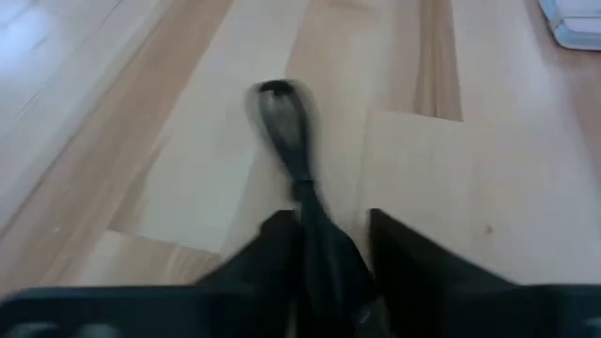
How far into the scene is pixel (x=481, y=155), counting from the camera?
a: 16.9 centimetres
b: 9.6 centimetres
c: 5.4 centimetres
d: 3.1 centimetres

b

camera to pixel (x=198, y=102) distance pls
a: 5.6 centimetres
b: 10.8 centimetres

b

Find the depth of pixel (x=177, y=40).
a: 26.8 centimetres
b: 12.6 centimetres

b

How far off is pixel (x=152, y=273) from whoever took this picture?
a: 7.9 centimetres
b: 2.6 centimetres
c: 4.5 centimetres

a

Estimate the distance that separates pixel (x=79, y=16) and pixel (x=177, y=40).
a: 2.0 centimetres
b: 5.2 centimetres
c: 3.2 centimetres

b

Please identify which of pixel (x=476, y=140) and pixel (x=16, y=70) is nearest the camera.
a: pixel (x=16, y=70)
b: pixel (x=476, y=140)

b

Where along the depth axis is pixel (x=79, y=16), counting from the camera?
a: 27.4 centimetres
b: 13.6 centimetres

b

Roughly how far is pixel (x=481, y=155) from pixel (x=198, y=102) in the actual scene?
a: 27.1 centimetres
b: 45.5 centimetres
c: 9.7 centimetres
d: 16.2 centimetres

c

